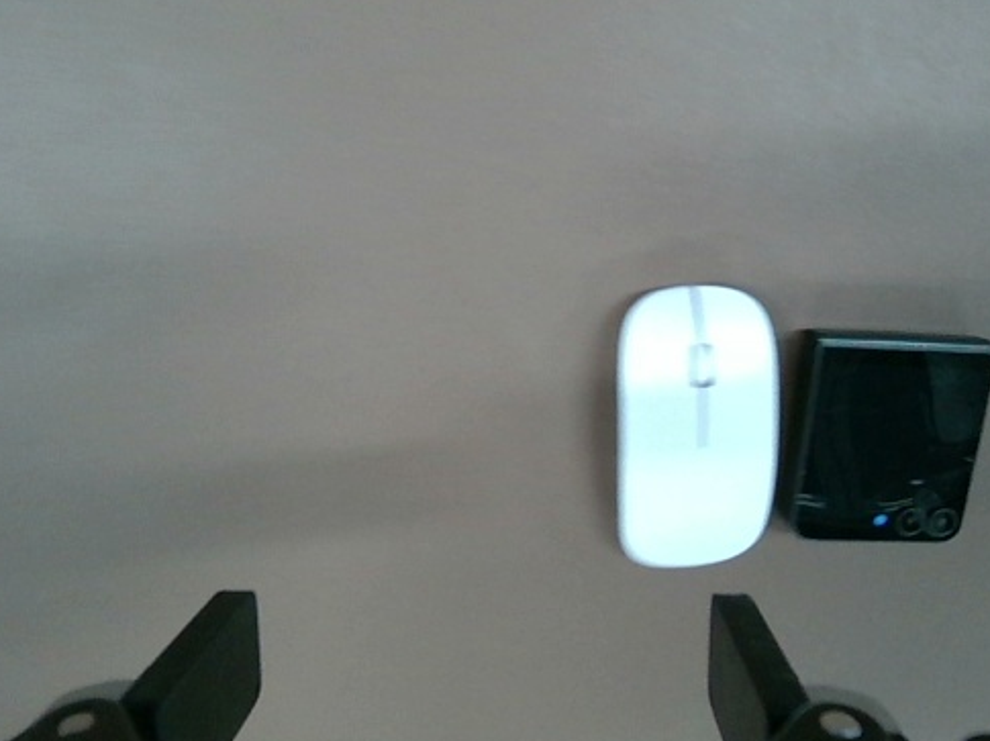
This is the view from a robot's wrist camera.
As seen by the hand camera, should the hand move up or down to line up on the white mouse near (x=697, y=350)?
Up

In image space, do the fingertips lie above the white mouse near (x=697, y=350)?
No

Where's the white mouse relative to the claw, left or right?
Right

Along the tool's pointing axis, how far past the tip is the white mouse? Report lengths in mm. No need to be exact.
~122mm

